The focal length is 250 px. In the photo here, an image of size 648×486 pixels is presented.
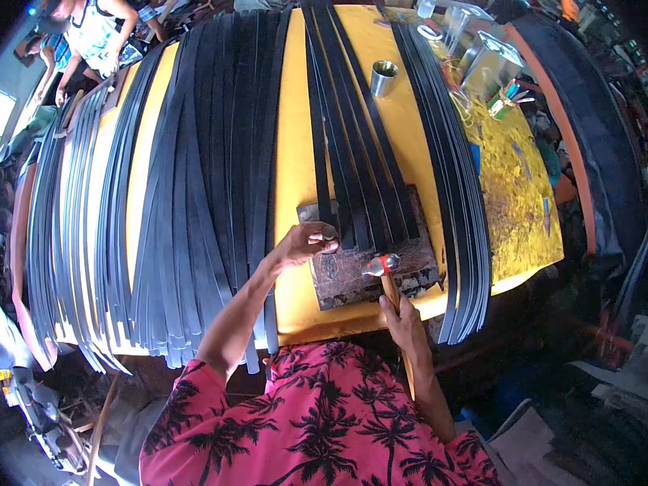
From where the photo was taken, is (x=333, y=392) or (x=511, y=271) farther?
(x=511, y=271)

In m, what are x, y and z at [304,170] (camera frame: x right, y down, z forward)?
(-0.048, -0.179, 0.601)

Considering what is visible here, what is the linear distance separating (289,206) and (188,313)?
1.163 ft

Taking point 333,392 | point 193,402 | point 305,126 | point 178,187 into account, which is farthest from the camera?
point 305,126

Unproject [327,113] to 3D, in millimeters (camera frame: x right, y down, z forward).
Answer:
(9, -360, 622)

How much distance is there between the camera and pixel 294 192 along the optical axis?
595 mm

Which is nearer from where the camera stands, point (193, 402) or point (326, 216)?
point (193, 402)

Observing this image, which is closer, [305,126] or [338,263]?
[338,263]

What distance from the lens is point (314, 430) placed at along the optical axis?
229mm

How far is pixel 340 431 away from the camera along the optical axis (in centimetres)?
24.9

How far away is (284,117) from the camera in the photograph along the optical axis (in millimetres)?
621

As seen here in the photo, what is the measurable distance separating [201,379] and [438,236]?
0.586 metres

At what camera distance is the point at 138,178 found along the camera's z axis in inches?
22.99

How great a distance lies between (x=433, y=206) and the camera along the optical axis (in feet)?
1.934

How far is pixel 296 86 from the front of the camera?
0.633 metres

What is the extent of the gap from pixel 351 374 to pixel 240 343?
211 millimetres

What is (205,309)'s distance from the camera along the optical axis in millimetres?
523

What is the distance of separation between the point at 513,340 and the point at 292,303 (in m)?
1.215

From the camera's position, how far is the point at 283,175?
23.60 inches

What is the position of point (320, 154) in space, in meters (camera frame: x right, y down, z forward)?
(-0.009, -0.224, 0.606)

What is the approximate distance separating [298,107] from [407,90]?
341mm

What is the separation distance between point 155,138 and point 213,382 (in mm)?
703

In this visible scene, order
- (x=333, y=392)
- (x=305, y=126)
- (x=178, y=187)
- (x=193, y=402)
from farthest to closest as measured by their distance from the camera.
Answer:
1. (x=305, y=126)
2. (x=178, y=187)
3. (x=333, y=392)
4. (x=193, y=402)
